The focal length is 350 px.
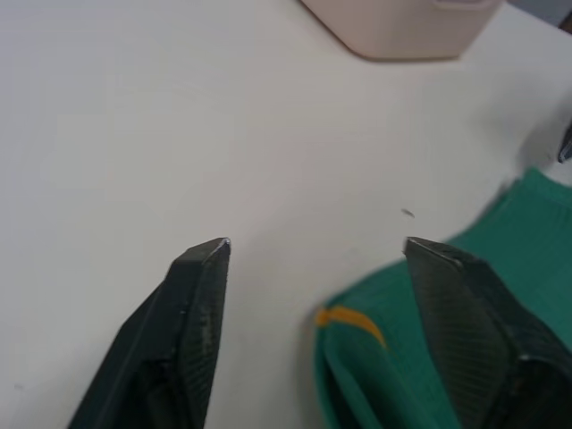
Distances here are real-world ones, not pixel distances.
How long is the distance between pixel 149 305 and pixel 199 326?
10mm

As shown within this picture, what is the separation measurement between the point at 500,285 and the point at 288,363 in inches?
2.96

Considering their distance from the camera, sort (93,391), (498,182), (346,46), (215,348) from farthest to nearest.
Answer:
(346,46)
(498,182)
(215,348)
(93,391)

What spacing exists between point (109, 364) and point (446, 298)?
65mm

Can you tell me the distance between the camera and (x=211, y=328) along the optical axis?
0.07m

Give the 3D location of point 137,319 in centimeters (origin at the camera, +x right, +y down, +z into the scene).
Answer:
(-2.7, 1.9, 6.2)

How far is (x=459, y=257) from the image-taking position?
7.5 centimetres

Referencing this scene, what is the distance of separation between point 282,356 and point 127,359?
7.3 cm

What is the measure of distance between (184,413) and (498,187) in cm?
24.8

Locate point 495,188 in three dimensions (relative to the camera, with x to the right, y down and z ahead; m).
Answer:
(0.143, -0.018, 0.238)

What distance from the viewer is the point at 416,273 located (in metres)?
0.09

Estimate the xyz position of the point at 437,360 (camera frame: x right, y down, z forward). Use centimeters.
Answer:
(3.4, 3.3, 7.8)

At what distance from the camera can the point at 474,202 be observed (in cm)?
22.3

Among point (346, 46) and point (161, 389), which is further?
point (346, 46)

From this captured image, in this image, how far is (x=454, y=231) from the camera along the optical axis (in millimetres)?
201

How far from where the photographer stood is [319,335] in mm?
121

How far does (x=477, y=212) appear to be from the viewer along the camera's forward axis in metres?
0.22

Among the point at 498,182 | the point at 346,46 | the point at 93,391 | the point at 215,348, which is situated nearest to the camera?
the point at 93,391

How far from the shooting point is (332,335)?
11.9 centimetres

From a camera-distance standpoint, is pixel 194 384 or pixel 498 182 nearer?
pixel 194 384

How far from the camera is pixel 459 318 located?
0.226 ft

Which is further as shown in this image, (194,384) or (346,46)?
(346,46)

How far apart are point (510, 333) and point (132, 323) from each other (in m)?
0.06
